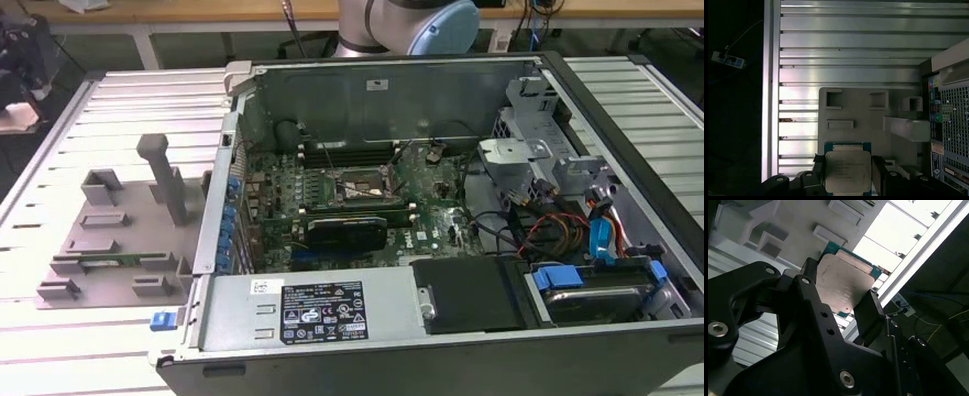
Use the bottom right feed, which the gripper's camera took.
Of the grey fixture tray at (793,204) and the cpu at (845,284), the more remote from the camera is the grey fixture tray.
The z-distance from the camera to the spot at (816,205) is 29.7 centimeters.
